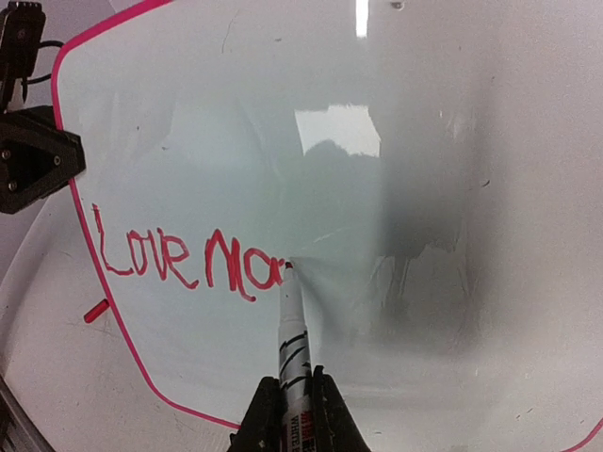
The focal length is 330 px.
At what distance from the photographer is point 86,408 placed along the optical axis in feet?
0.94

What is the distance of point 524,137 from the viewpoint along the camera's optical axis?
0.296 ft

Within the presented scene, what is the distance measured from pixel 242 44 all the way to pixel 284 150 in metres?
0.04

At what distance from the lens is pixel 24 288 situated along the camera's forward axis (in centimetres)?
42.5

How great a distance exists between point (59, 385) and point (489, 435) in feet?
1.51

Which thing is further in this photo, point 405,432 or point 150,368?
point 150,368

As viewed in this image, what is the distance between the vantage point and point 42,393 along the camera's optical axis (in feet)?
1.01

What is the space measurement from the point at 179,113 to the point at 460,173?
11.4 centimetres

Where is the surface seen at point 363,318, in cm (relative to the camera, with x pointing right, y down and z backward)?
(3.1, 4.1, -14.1)

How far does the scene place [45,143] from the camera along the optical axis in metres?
0.15

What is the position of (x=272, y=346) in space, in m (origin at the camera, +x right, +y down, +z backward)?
(-0.012, 0.063, -0.166)

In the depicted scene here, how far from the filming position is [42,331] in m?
0.36

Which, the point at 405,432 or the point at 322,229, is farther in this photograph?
the point at 405,432

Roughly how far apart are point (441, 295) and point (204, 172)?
11.3 centimetres

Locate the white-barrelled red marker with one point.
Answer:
[291, 341]

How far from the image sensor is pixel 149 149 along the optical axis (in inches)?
5.51

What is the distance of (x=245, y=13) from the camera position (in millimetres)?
102
